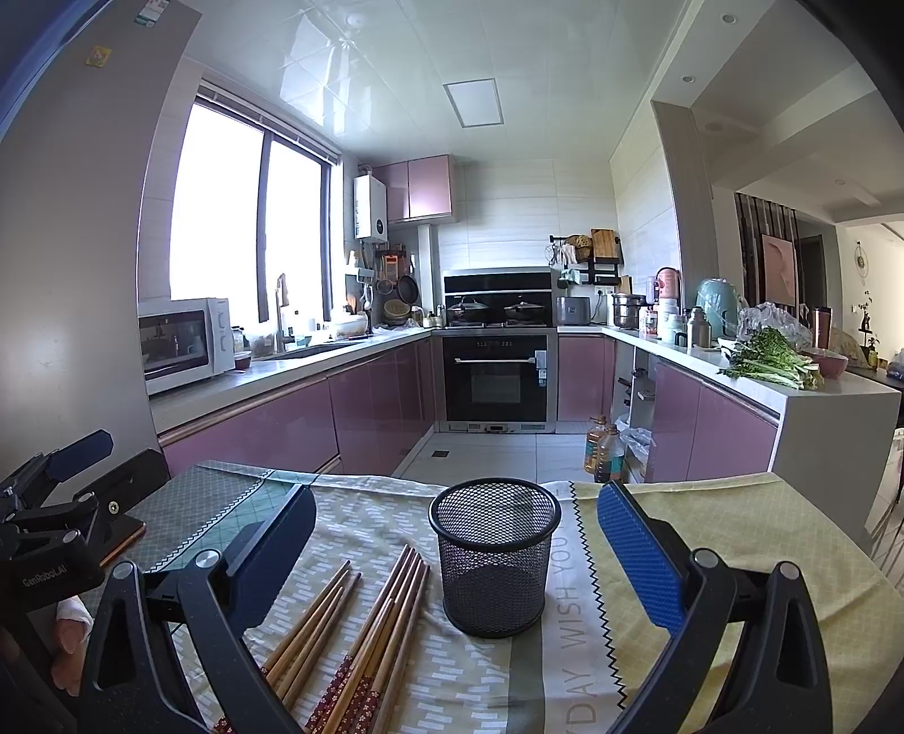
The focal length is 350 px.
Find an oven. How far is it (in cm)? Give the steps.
Pixel: (497, 383)
Opposite edges: (439, 379), (556, 379)
Span in pixels = 556 - 439 = 117 px
Real span ~ 85.4 cm
Distance from the camera = focal length * real span / span in pixels = 350 * 85.4 / 117 = 255.5 cm
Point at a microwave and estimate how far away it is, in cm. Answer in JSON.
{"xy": [186, 337], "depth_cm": 76.8}
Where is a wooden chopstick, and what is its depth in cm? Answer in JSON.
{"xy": [396, 676], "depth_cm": 17.1}
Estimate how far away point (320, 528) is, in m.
0.348
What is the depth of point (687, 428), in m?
0.946
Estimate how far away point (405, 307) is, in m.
2.869
